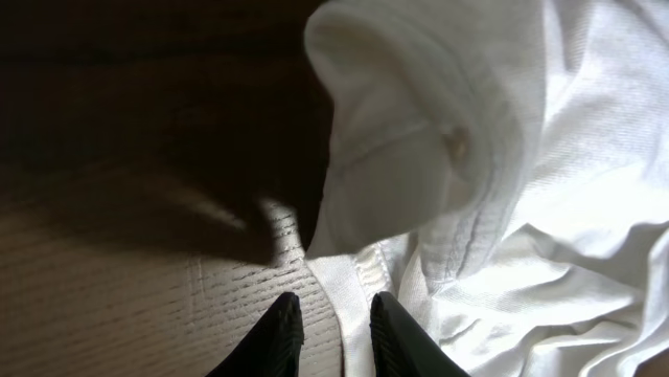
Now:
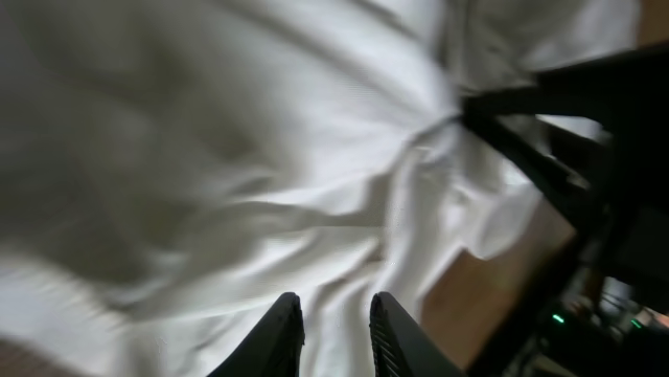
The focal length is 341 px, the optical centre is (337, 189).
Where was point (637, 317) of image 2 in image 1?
out of view
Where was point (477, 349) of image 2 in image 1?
out of view
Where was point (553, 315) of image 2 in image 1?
out of view
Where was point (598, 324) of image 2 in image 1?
out of view
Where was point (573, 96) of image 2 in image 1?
out of view
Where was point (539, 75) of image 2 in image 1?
moved
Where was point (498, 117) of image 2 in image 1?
out of view
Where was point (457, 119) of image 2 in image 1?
out of view
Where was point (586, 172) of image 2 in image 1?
out of view
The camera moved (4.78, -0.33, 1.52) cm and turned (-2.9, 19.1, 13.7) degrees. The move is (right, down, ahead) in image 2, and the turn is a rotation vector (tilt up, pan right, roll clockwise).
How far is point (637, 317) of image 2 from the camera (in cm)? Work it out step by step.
Match in image 1: out of view, so can't triangulate
Estimated depth ≈ 34.7 cm
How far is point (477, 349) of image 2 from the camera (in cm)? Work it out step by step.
Match in image 1: out of view, so can't triangulate
Estimated depth ≈ 35.8 cm
